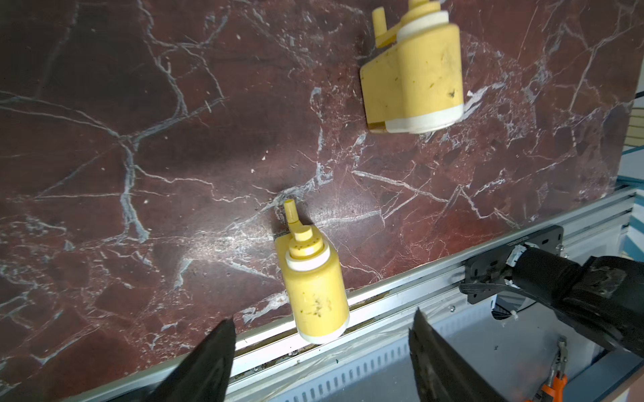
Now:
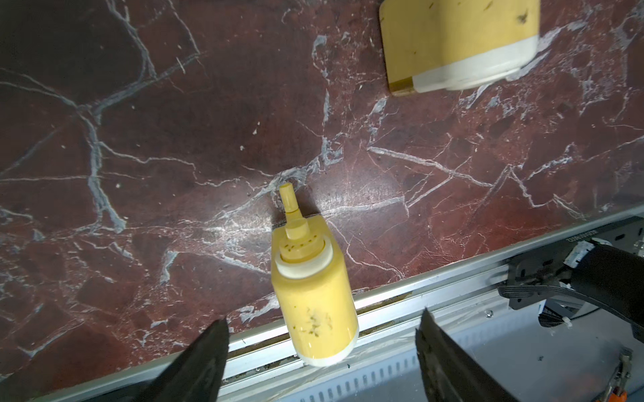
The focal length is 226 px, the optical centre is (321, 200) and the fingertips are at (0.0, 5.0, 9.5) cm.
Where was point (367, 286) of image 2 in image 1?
[352, 287]
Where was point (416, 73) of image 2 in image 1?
[388, 119]
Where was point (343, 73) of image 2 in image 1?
[333, 115]
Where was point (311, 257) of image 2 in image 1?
[315, 254]
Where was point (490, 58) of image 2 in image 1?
[434, 117]
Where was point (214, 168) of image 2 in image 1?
[228, 187]
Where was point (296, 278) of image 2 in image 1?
[304, 271]
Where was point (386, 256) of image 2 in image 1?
[367, 260]
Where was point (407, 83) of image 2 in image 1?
[381, 125]
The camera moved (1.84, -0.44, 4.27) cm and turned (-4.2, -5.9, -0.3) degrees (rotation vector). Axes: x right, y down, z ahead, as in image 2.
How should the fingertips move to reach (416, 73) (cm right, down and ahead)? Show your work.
Match in image 1: (388, 119)
Lens distortion: small
With the camera's turn undone = (388, 119) rotated by (4.2, 5.9, 0.3) degrees = (417, 97)
Parallax in y = 97 - 73 = 24 px
Pixels from centre = 97 - 200 = -103 px
Depth = (focal length · move down - pixels from centre · move ahead) / parallax = (226 · (-0.44) - (-103) · 4.27) / 24 = (-99.44 - (-439.81)) / 24 = 340.37 / 24 = 14.2 cm
Right of the camera ≈ 6.0 cm
Down from the camera ≈ -7.5 cm
From the fingertips = (right, down, depth) - fingertips = (6.0, -7.5, 14.2) - (0.0, 5.0, 9.5) = (6.0, -12.5, 4.7) cm
If I closed now, would that point be between the fingertips? no
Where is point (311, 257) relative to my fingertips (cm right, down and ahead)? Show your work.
Match in image 1: (315, 254)
Lens distortion: small
With the camera's turn undone = (315, 254) rotated by (4.2, 5.9, 0.3) degrees = (338, 237)
Parallax in x = 338 - 311 = 27 px
Pixels from centre = 338 - 321 = 17 px
Depth = (focal length · move right - pixels from centre · move ahead) / parallax = (226 · 1.84 - 17 · 4.27) / 27 = (415.84 - 72.59) / 27 = 343.25 / 27 = 12.7 cm
Right of the camera ≈ -0.6 cm
Down from the camera ≈ 3.0 cm
From the fingertips = (right, down, depth) - fingertips = (-0.6, 3.0, 12.7) - (0.0, 5.0, 9.5) = (-0.6, -2.0, 3.2) cm
If I closed now, would that point be between the fingertips? no
